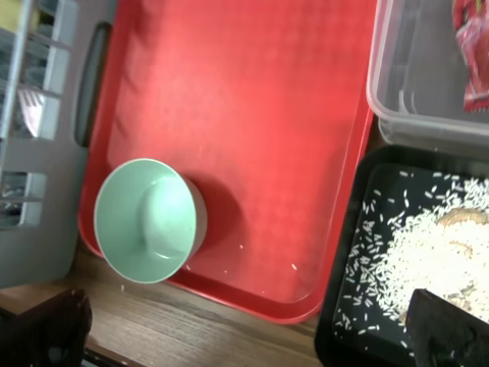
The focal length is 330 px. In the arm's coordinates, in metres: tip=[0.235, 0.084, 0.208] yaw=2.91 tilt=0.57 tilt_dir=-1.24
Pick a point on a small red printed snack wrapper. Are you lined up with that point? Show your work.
Small red printed snack wrapper: pixel (486, 18)
Going straight down, the gripper lands at: (326, 232)
Error right in the image ≈ 0.123 m
Error up in the image ≈ 0.168 m
Image right, in the arm's axes = (cos(yaw), sin(yaw)) = (cos(2.91), sin(2.91)) = (-0.973, 0.230)
Image up, in the arm's axes = (-sin(yaw), cos(yaw)) = (-0.230, -0.973)
Move = error right × image right + error up × image up = 0.123 × (-0.973, 0.230) + 0.168 × (-0.230, -0.973) = (-0.158, -0.135) m
Target = tip + move = (0.235, 0.084) + (-0.158, -0.135) = (0.077, -0.051) m
Length of the move = √((-0.158)² + (-0.135)²) = 0.208 m
Lined up (within 0.02 m)? 0.208 ≥ 0.02, so no
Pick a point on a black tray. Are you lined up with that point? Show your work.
Black tray: pixel (340, 351)
Going straight down, the gripper lands at: (326, 232)
Error right in the image ≈ 0.012 m
Error up in the image ≈ -0.101 m
Image right, in the arm's axes = (cos(yaw), sin(yaw)) = (cos(2.91), sin(2.91)) = (-0.973, 0.230)
Image up, in the arm's axes = (-sin(yaw), cos(yaw)) = (-0.230, -0.973)
Move = error right × image right + error up × image up = 0.012 × (-0.973, 0.230) + (-0.101) × (-0.230, -0.973) = (0.012, 0.101) m
Target = tip + move = (0.235, 0.084) + (0.012, 0.101) = (0.247, 0.185) m
Length of the move = √(0.012² + 0.101²) = 0.102 m
Lined up (within 0.02 m)? 0.102 ≥ 0.02, so no
